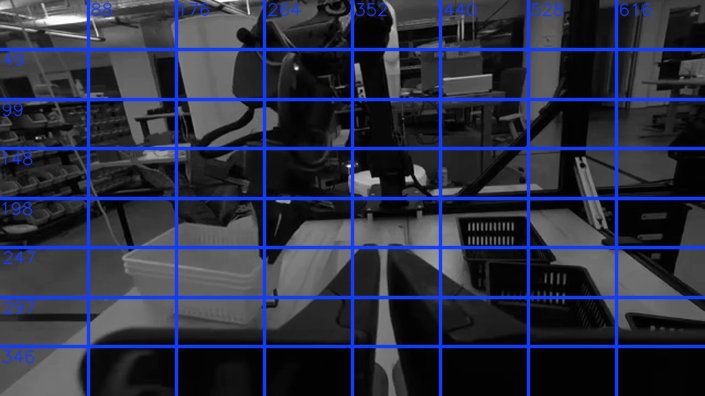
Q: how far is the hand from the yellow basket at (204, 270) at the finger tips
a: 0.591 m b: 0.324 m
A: b: 0.324 m
